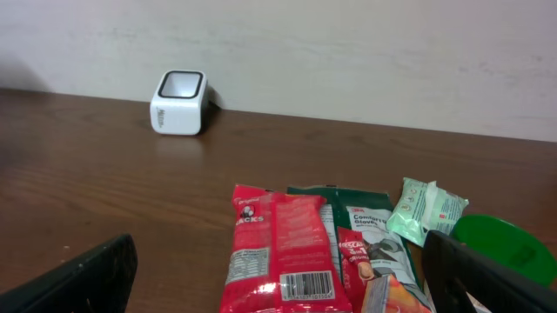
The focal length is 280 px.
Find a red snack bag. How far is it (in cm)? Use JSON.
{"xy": [357, 269], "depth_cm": 26.3}
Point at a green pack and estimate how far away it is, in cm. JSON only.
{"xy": [430, 208], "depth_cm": 34.0}
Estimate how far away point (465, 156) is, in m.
0.510
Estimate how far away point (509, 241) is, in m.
0.223
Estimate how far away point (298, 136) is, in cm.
53.9
